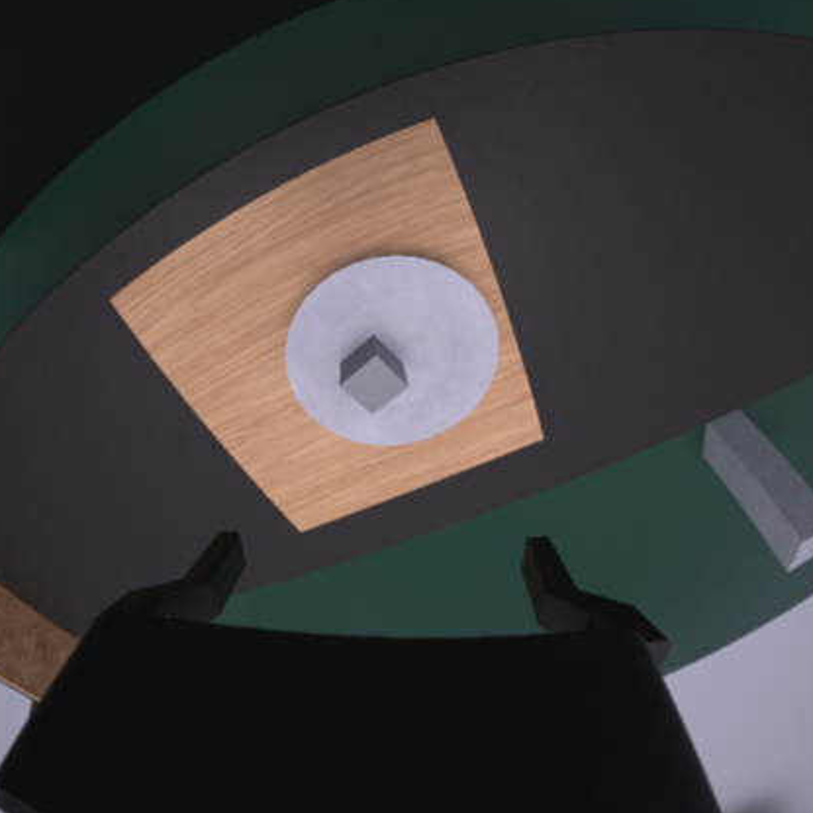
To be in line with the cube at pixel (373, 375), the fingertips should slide 1.1 inches left.
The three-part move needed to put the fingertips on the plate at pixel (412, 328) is 0.2 inches right, 0.7 inches up and 12.5 inches forward.
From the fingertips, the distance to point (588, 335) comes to 15.7 inches.
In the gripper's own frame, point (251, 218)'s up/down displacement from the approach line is 4.9 inches up.
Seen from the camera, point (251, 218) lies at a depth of 12.6 inches.
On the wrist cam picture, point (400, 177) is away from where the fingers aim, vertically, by 6.0 inches up.
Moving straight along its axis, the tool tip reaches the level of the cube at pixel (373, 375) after 10.9 inches.
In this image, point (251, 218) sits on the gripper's left.
